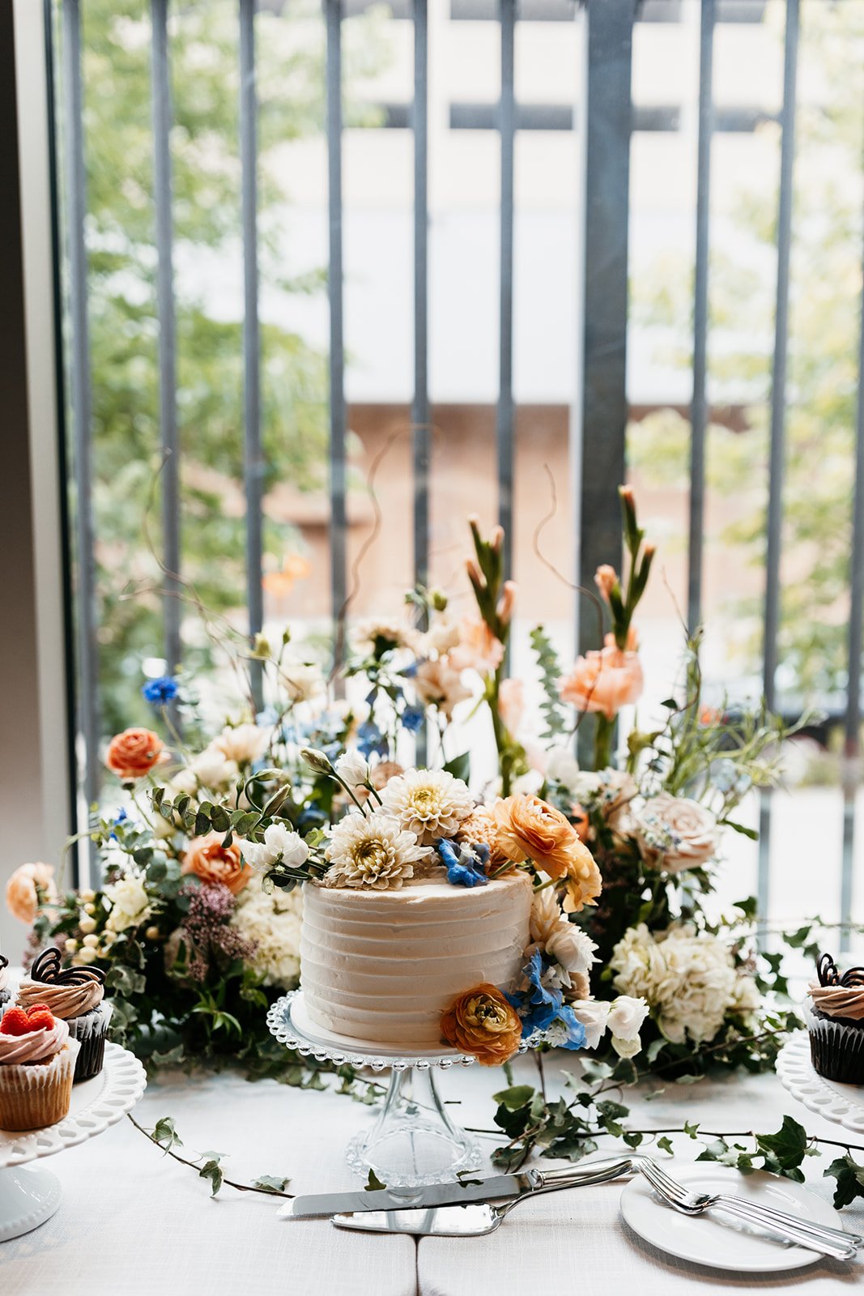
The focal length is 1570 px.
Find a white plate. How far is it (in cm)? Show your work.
Location: (725, 1229)
Edge pixels: (621, 1211), (841, 1226)
Span in the image = √((841 − 621)² + (1226 − 1211)²) = 221 px
True span ≈ 15.0 cm
Depth = focal length × true span / span in the image = 1570 × 15.0 / 221 = 106.6 cm
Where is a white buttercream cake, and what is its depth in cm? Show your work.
Location: (407, 954)
Edge pixels: (300, 985), (529, 918)
Span in the image = √((529 − 300)² + (985 − 918)²) = 239 px
True span ≈ 16.3 cm
Depth = focal length × true span / span in the image = 1570 × 16.3 / 239 = 107.1 cm
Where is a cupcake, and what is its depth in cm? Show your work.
Location: (71, 1006)
Edge pixels: (41, 952), (101, 1068)
Span in the image = √((101 − 41)² + (1068 − 952)²) = 131 px
True span ≈ 9.3 cm
Depth = focal length × true span / span in the image = 1570 × 9.3 / 131 = 111.5 cm
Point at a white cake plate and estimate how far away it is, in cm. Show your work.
Location: (404, 1107)
Edge pixels: (285, 995), (459, 1172)
Span in the image = √((459 − 285)² + (1172 − 995)²) = 248 px
True span ≈ 18.3 cm
Depth = focal length × true span / span in the image = 1570 × 18.3 / 248 = 115.9 cm
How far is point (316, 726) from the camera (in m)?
1.410
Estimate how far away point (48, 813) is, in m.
1.558
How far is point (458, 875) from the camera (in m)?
1.093
